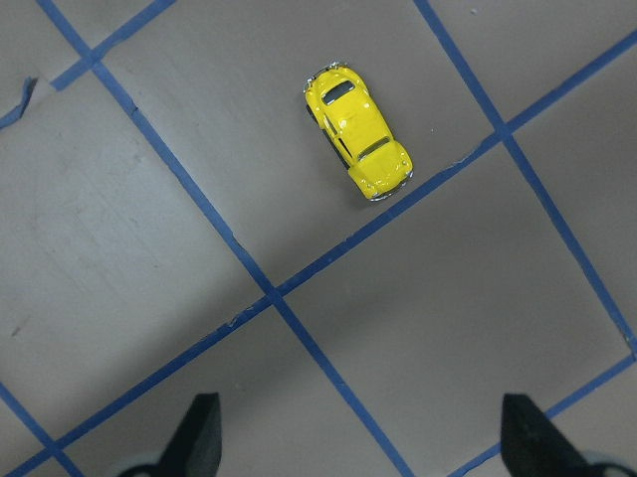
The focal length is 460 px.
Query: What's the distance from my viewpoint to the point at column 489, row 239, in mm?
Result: about 405 mm
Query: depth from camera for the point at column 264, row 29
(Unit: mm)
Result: about 370 mm
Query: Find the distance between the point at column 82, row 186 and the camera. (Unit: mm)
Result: about 379 mm
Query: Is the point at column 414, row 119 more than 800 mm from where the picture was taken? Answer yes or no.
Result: no
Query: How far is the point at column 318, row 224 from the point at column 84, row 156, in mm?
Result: about 199 mm
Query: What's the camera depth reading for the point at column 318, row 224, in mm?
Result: about 395 mm
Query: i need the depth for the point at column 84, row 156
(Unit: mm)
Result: about 376 mm
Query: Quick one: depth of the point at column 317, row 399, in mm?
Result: about 419 mm
